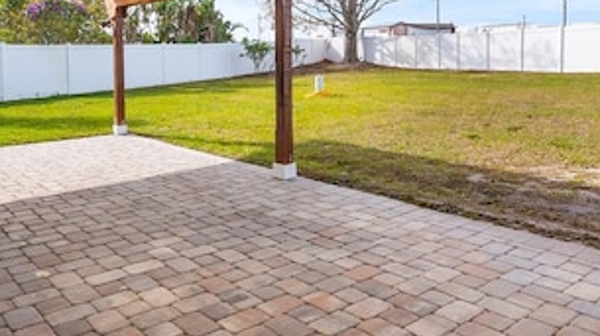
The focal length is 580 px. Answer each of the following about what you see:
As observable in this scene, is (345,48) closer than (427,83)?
No

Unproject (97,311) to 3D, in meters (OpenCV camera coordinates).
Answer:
(-1.09, 0.76, 3.11)

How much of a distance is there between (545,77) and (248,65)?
9.58 metres

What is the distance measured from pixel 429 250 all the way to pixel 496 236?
66 cm

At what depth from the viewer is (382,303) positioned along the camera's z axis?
3.26 metres

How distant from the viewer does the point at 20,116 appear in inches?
435

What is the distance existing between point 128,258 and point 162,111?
835 centimetres

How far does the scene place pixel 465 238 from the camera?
173 inches

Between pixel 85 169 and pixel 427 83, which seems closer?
pixel 85 169

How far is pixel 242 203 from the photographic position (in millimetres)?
5372

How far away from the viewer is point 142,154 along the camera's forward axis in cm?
772

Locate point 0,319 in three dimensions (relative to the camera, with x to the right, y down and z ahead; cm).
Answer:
(-156, 78, 299)

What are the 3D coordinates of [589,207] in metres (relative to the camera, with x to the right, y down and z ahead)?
(2.52, 0.33, 5.32)

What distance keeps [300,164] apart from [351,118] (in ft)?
12.0

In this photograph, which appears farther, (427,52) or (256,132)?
(427,52)

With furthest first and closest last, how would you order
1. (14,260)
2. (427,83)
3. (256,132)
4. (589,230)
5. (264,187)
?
(427,83), (256,132), (264,187), (589,230), (14,260)

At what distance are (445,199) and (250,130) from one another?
462 centimetres

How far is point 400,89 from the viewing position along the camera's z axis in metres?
14.3

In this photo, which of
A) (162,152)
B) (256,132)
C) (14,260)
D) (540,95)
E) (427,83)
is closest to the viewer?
(14,260)

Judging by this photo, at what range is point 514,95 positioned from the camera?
497 inches

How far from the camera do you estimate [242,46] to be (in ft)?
65.5

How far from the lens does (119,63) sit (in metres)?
9.14

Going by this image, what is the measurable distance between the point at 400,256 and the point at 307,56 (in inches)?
756
